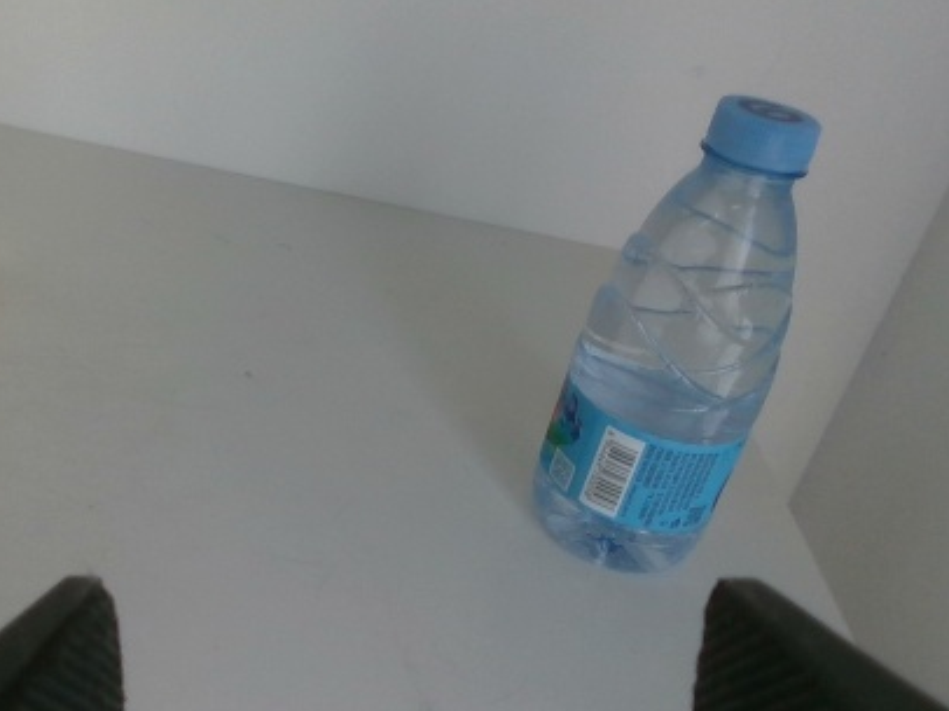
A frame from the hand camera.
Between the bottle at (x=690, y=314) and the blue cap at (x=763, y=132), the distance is 6.1 cm.
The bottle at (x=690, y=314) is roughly 6.2 cm across.
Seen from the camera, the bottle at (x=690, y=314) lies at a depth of 34.3 cm.
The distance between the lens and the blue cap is 31.6 cm.
